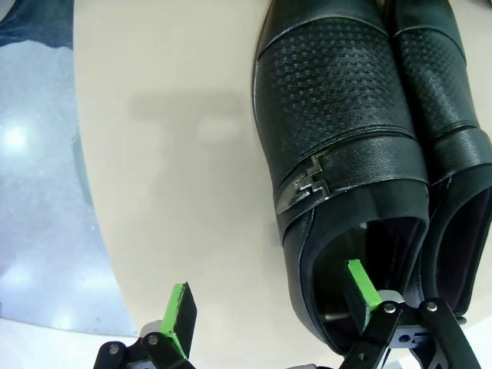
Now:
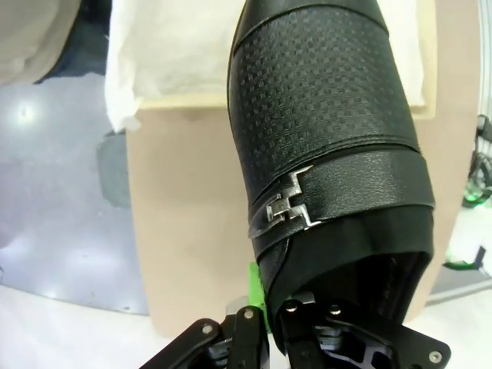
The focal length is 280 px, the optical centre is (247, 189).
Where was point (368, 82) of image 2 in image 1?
moved
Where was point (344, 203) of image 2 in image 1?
moved
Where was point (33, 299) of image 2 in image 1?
[37, 331]
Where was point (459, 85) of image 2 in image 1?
out of view
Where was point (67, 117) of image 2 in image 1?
[44, 121]
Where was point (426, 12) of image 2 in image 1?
out of view
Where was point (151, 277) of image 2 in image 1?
[145, 309]
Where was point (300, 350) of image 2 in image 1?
on the gripper
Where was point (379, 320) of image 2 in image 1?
on the gripper
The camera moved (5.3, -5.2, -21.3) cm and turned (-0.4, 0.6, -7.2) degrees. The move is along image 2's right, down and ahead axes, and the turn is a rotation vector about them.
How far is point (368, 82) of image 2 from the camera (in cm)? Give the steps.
Same point in image 1: it moved, so can't triangulate
Depth ~ 10.1 cm
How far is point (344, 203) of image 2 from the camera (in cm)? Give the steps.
Same point in image 1: it moved, so can't triangulate
Depth ~ 9.2 cm
